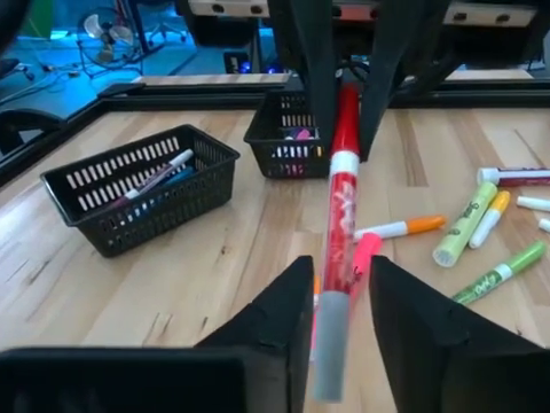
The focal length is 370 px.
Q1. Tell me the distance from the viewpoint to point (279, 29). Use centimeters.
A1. 17.8 centimeters

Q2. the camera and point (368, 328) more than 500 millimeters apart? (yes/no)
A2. no

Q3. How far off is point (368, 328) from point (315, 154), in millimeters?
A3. 192 millimeters

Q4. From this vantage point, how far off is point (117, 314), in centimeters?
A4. 28.4 centimeters

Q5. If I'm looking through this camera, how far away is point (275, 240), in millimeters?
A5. 332 millimeters

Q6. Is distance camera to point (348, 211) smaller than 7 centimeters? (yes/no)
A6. no

